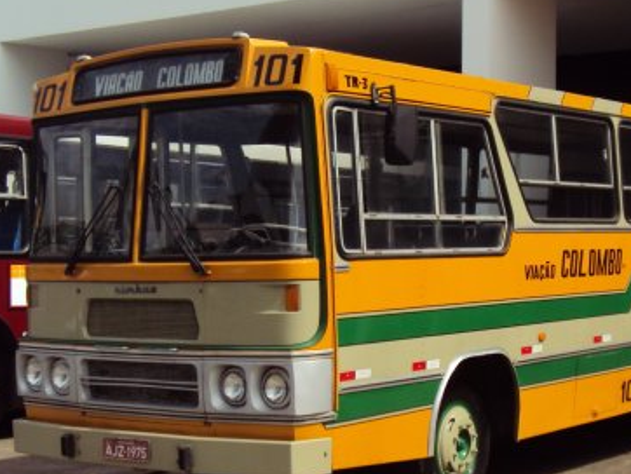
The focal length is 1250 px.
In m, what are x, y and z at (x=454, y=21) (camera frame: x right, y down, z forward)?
(1.83, -2.84, 16.56)

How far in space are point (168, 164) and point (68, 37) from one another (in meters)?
11.8

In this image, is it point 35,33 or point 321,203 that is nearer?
point 321,203

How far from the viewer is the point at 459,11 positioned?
15.9 metres

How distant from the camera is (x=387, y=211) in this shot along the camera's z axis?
719cm

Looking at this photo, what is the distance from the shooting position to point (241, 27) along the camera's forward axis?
1699 cm

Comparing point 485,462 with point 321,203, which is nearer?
point 321,203

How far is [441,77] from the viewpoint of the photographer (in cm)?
768

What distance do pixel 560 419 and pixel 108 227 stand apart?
11.2 ft

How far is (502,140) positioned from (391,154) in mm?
1410

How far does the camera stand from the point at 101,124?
758 cm

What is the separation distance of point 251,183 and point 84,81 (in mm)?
1537

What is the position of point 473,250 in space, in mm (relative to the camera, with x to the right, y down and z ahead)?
(985, 81, 7812)

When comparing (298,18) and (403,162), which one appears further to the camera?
(298,18)

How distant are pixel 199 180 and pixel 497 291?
216cm

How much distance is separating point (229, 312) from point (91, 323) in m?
1.09

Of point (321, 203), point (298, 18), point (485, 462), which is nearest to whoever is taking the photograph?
point (321, 203)

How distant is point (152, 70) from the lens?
7335 millimetres

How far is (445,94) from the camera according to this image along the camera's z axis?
7678 mm

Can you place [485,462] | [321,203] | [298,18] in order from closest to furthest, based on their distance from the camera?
[321,203], [485,462], [298,18]

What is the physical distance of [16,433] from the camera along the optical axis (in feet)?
25.4

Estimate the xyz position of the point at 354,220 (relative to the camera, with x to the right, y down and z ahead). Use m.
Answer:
(0.22, -0.09, 6.95)

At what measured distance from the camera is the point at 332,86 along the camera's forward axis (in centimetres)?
686
